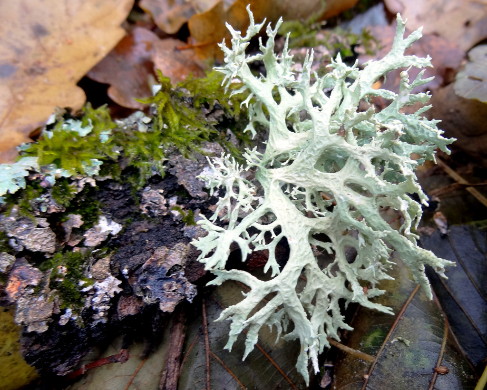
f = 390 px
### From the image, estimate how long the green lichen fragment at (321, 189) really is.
0.064 metres

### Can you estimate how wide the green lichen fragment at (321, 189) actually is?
0.037 metres

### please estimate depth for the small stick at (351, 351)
0.073 metres

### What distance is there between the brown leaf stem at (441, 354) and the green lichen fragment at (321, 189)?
0.037 metres

